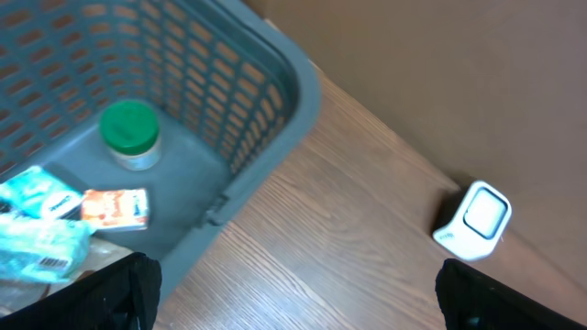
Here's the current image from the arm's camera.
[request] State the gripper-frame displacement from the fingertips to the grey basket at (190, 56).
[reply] left 11.9cm, up 3.5cm, forward 28.9cm
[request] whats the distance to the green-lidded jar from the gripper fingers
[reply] about 35.3cm
